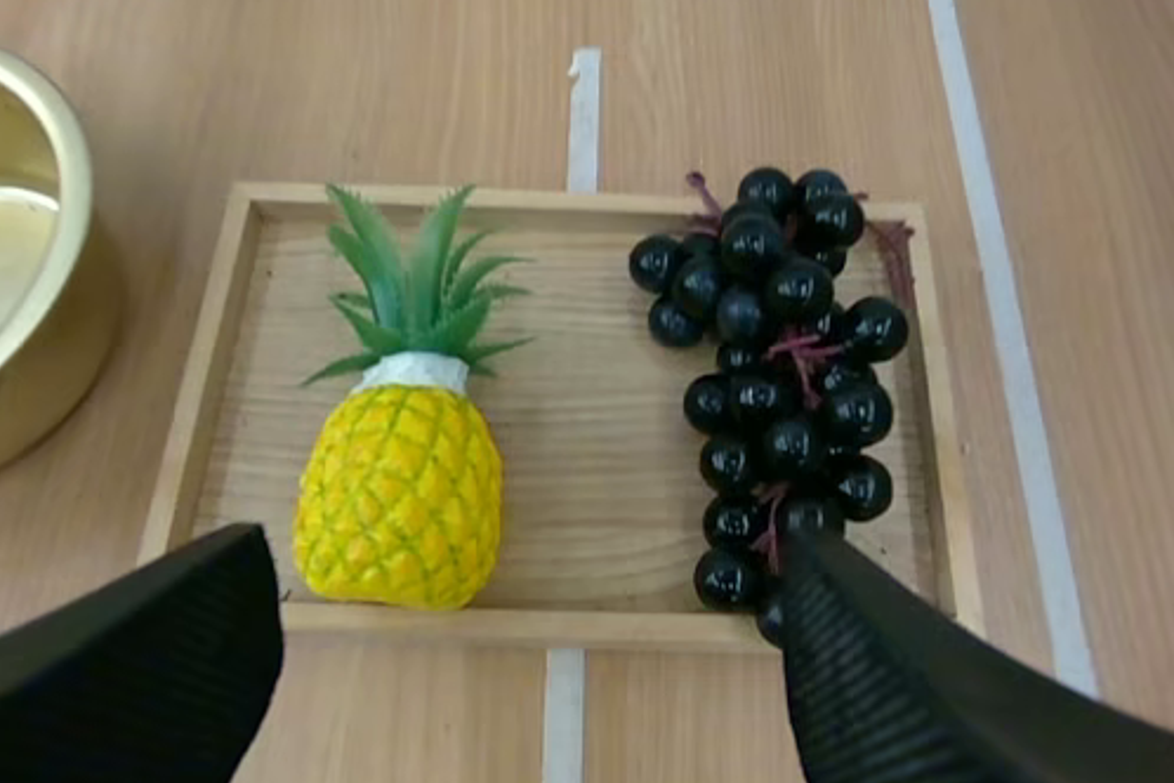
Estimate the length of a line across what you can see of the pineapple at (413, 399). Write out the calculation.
Physical span ≈ 12.2 cm
Edges: (393, 602), (433, 210)
Span in pixels = √((433 − 393)² + (602 − 210)²) = 394 px
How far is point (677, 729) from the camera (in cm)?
28.4
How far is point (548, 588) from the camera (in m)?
0.294
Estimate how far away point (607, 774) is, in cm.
27.8
